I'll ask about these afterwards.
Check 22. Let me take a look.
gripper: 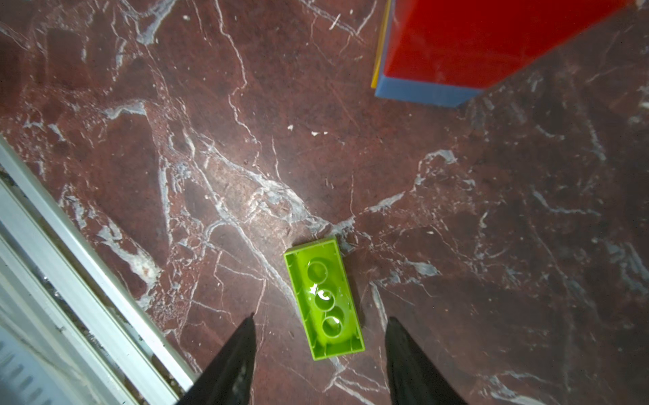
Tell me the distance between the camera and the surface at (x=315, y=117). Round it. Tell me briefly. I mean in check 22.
Roughly 0.14 m from the viewpoint.

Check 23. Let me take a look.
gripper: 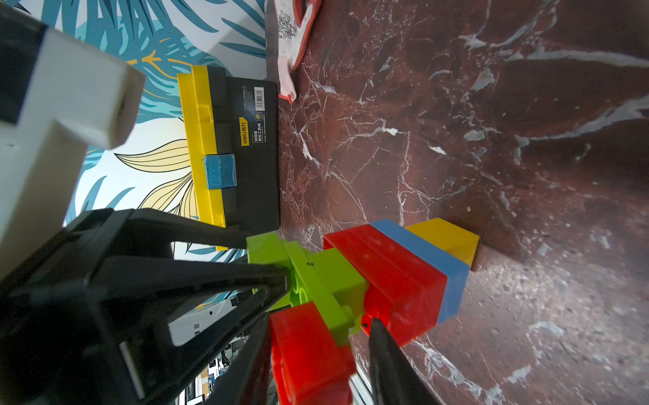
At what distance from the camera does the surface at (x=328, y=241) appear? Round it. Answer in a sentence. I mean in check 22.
The camera is 0.13 m from the surface at (x=328, y=241).

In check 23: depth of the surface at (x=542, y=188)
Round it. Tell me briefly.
Roughly 0.13 m.

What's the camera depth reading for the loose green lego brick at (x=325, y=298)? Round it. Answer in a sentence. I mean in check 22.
I'd estimate 0.14 m.

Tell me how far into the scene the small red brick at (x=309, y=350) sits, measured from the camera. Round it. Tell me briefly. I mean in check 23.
0.08 m from the camera.

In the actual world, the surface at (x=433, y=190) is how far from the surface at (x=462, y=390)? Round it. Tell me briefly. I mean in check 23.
About 0.16 m apart.

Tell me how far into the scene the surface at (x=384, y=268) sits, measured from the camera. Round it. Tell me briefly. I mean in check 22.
Approximately 0.14 m.

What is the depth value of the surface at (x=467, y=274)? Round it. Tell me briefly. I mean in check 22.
0.14 m or so.

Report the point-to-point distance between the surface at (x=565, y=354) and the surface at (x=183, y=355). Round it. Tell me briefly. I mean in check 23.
~0.20 m

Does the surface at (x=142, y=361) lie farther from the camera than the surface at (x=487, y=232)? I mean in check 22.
yes

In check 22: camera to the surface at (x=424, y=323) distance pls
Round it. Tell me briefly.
Roughly 0.14 m from the viewpoint.

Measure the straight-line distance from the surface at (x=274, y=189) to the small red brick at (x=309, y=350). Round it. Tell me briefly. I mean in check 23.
~0.48 m

